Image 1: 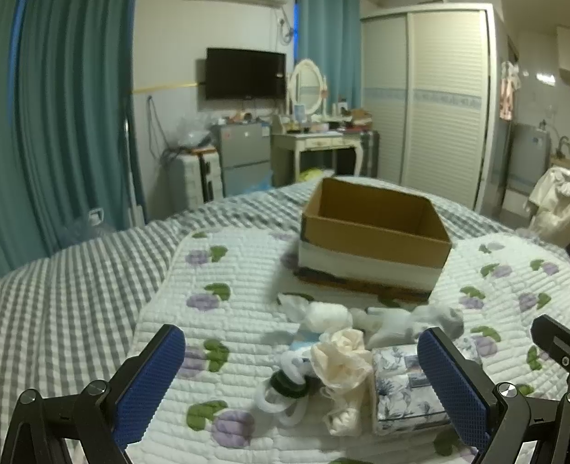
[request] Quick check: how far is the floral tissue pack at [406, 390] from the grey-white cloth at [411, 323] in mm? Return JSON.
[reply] {"value_mm": 100}
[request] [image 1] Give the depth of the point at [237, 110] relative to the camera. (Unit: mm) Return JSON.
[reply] {"value_mm": 2151}
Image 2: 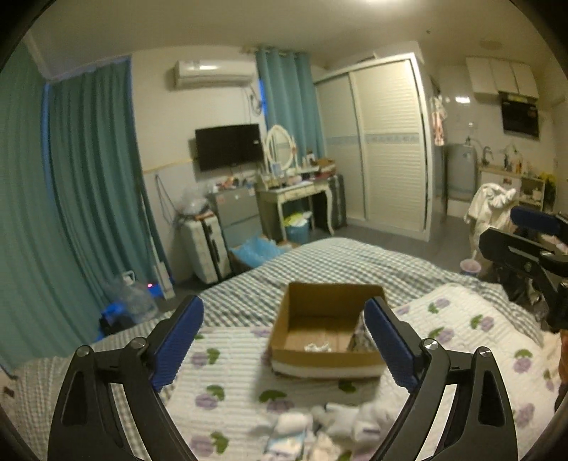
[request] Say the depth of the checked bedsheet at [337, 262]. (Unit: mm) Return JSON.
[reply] {"value_mm": 722}
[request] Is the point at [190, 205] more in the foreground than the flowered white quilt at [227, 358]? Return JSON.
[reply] {"value": false}
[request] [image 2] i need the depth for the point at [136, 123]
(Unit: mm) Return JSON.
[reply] {"value_mm": 1489}
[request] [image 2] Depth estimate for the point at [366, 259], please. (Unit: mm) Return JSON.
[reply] {"value_mm": 705}
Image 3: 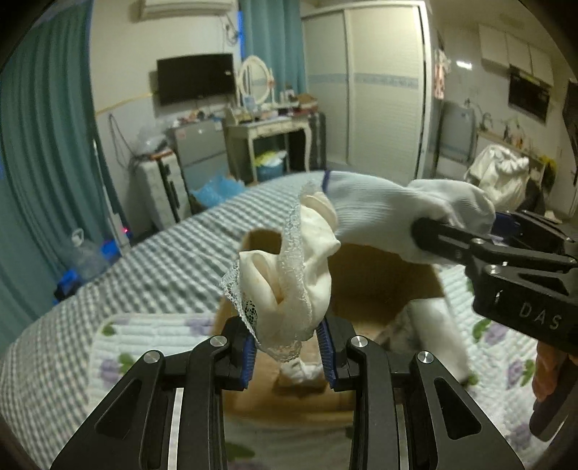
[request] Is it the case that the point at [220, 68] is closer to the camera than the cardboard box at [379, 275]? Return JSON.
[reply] {"value": false}
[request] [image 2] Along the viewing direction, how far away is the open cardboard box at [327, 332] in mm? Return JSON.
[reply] {"value_mm": 469}
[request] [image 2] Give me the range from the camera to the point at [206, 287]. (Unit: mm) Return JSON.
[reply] {"value_mm": 1924}
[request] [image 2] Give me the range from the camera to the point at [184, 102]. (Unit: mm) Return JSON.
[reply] {"value_mm": 1698}
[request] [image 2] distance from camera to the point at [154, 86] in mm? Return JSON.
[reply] {"value_mm": 1468}
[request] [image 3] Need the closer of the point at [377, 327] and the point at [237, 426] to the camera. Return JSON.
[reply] {"value": "point at [237, 426]"}
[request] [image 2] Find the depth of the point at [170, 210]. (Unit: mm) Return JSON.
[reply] {"value_mm": 1883}
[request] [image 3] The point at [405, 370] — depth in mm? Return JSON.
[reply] {"value_mm": 64}
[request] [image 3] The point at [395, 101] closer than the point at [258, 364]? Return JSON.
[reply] {"value": false}
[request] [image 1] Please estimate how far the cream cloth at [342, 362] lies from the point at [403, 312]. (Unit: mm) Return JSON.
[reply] {"value_mm": 125}
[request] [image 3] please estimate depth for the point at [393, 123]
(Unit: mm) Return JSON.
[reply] {"value_mm": 1767}
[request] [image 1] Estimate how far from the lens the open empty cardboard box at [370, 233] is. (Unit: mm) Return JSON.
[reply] {"value_mm": 368}
